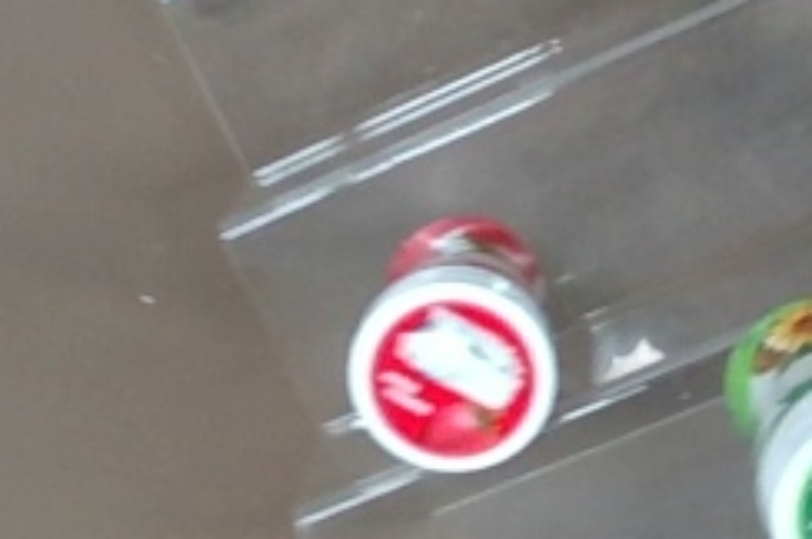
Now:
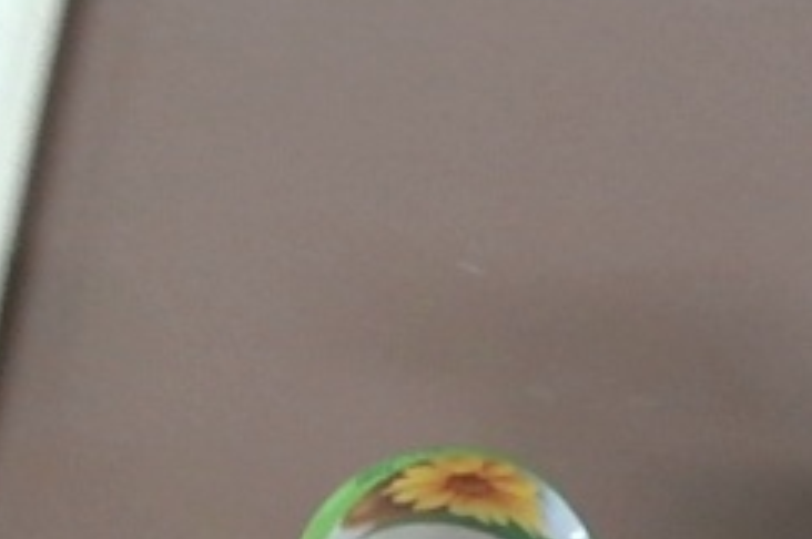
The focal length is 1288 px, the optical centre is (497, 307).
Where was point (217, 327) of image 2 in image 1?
out of view
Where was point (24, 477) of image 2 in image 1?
out of view
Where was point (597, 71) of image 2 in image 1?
out of view
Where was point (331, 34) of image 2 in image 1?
out of view
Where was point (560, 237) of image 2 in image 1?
out of view
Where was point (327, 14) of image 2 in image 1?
out of view
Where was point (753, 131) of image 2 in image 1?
out of view
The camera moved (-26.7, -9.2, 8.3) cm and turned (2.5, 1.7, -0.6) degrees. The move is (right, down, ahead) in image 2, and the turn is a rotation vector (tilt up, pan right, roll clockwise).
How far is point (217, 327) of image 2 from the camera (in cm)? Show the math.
In image 1: out of view, so can't triangulate
Estimated depth ≈ 40.1 cm
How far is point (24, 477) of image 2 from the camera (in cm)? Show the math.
In image 1: out of view, so can't triangulate
Estimated depth ≈ 41.3 cm
